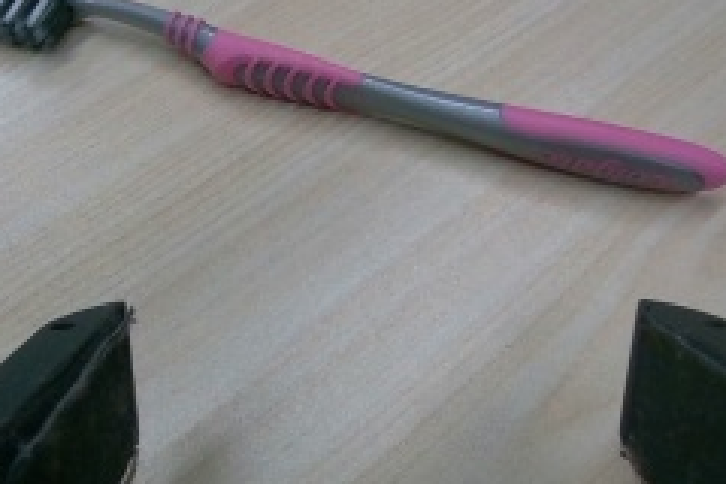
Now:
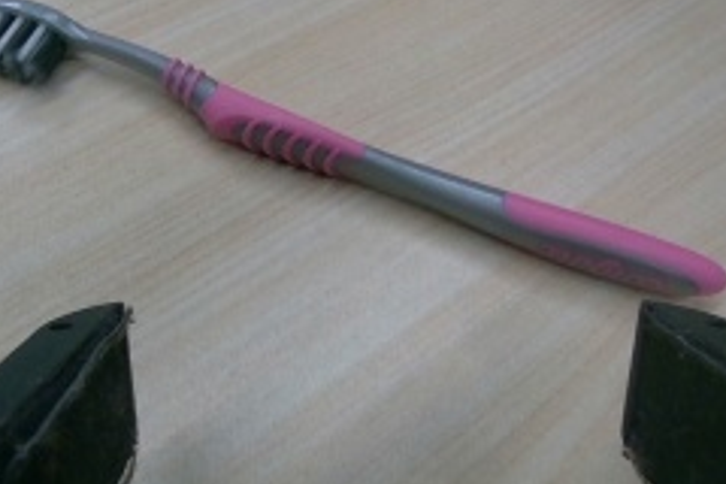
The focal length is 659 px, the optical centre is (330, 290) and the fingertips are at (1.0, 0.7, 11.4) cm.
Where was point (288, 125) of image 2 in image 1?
[287, 60]
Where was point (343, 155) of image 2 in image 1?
[341, 84]
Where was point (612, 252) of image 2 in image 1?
[614, 151]
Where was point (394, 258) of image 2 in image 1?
[398, 180]
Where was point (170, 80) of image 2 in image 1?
[172, 31]
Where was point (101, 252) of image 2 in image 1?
[117, 196]
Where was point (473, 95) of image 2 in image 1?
[468, 23]
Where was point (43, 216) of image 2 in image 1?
[60, 167]
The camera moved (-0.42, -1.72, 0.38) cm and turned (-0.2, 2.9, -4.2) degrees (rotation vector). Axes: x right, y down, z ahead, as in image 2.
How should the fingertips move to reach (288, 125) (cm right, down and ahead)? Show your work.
In image 1: (287, 60)
Lens distortion: small
Corrected for the turn = (287, 60) rotated by (0.2, -2.9, 4.2) degrees = (270, 53)
Parallax in y = 53 - 125 = -72 px
Pixels from centre = 53 - 290 = -237 px
Depth = (focal length × move down - pixels from centre × move ahead) / parallax = (659 × (-1.72) - (-237) × 0.38) / (-72) = (-1133.48 - (-90.06)) / (-72) = -1043.42 / (-72) = 14.5 cm
Right of the camera = (x - centre x) × depth / focal length = (288 - 330) × 14.5 / 659 = -0.9 cm
Down from the camera = (y - centre y) × depth / focal length = (125 - 290) × 14.5 / 659 = -3.6 cm
From the fingertips = (right, down, depth) - fingertips = (-0.9, -3.6, 14.5) - (1.0, 0.7, 11.4) = (-1.9, -4.3, 3.1) cm
Between the fingers? no
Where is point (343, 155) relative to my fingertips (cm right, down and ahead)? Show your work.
In image 1: (341, 84)
Lens distortion: small
Corrected for the turn = (341, 84) rotated by (0.2, -2.9, 4.2) degrees = (323, 82)
Parallax in y = 82 - 155 = -73 px
Pixels from centre = 82 - 290 = -208 px
Depth = (focal length × move down - pixels from centre × move ahead) / parallax = (659 × (-1.72) - (-208) × 0.38) / (-73) = (-1133.48 - (-79.04)) / (-73) = -1054.44 / (-73) = 14.4 cm
Right of the camera = (x - centre x) × depth / focal length = (343 - 330) × 14.4 / 659 = 0.3 cm
Down from the camera = (y - centre y) × depth / focal length = (155 - 290) × 14.4 / 659 = -2.9 cm
From the fingertips = (right, down, depth) - fingertips = (0.3, -2.9, 14.4) - (1.0, 0.7, 11.4) = (-0.7, -3.6, 3.0) cm
Between the fingers? no
